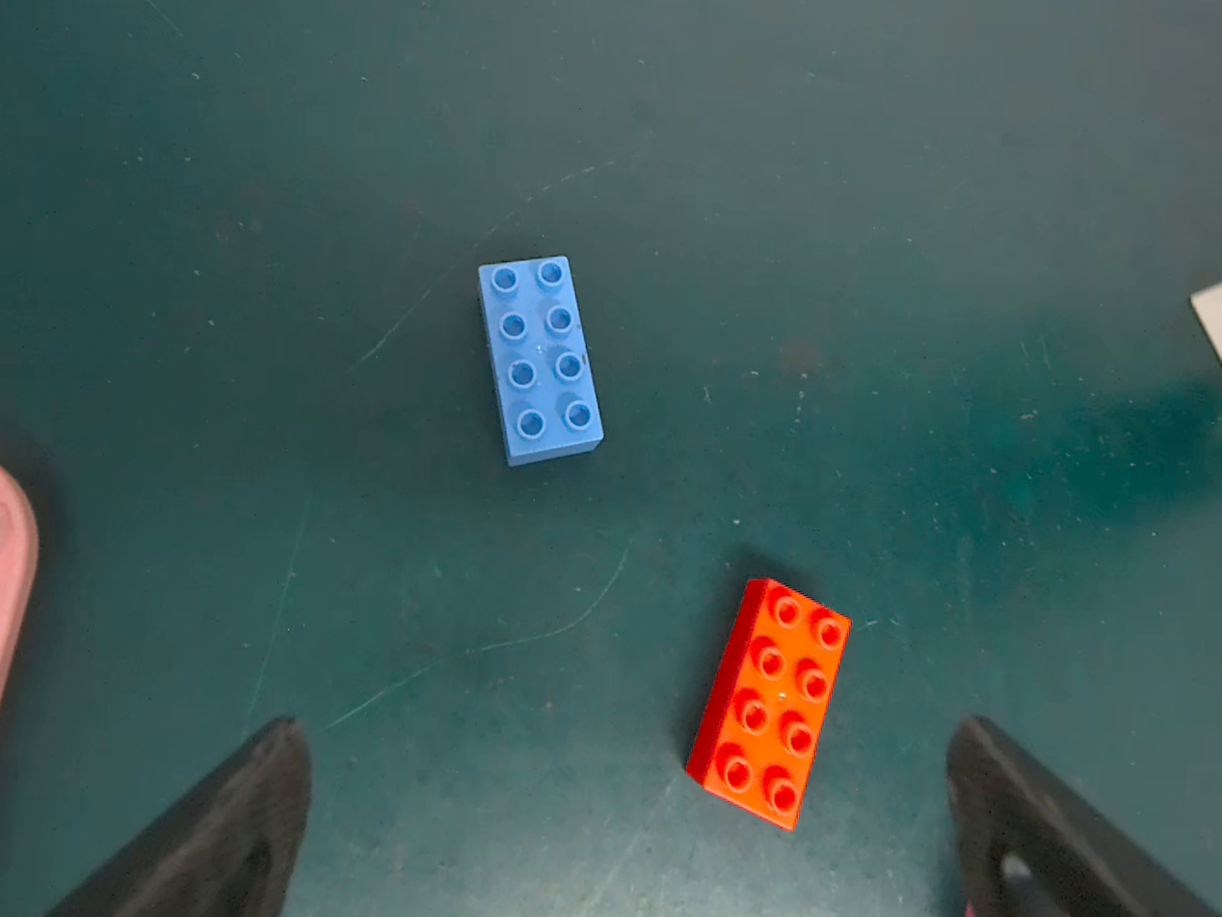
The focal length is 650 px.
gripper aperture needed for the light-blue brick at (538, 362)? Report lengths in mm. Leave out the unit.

32

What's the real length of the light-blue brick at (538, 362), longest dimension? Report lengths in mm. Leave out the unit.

67

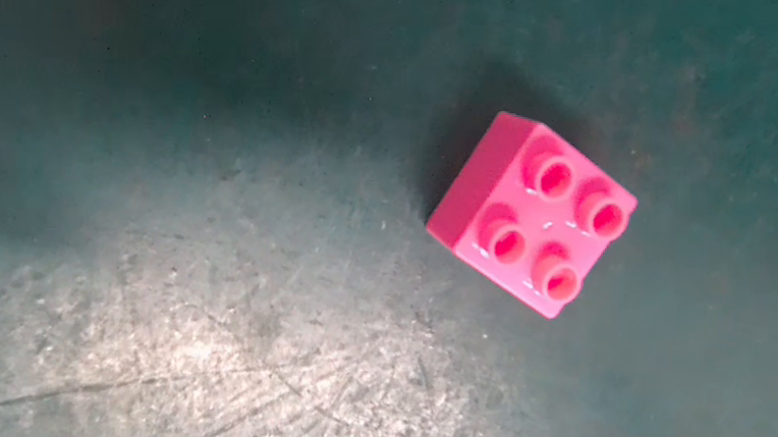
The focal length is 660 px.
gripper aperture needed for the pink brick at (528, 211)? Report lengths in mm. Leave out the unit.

36

